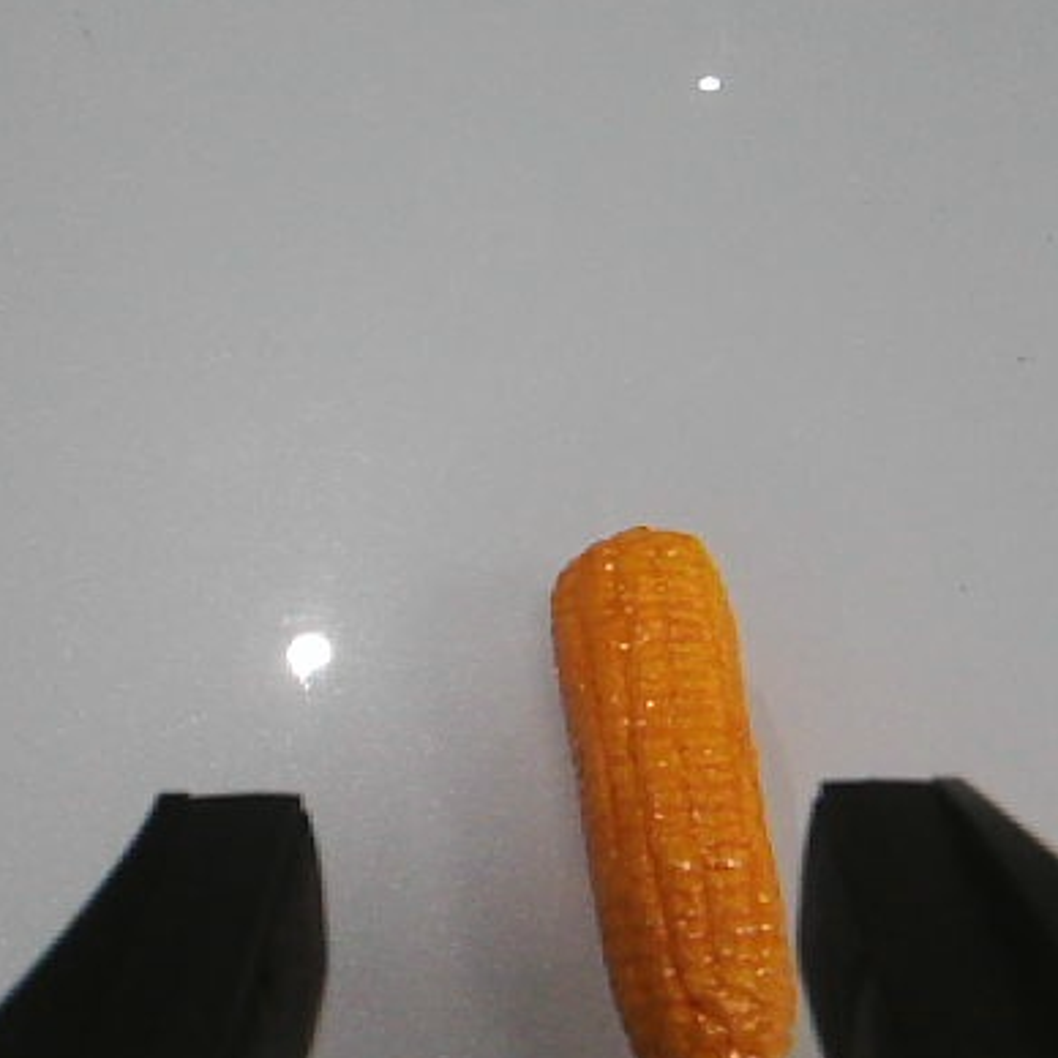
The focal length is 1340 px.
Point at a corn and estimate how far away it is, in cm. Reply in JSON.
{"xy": [685, 882], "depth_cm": 27.6}
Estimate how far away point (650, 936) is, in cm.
27.3
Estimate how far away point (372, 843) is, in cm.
32.8
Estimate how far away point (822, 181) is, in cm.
45.2
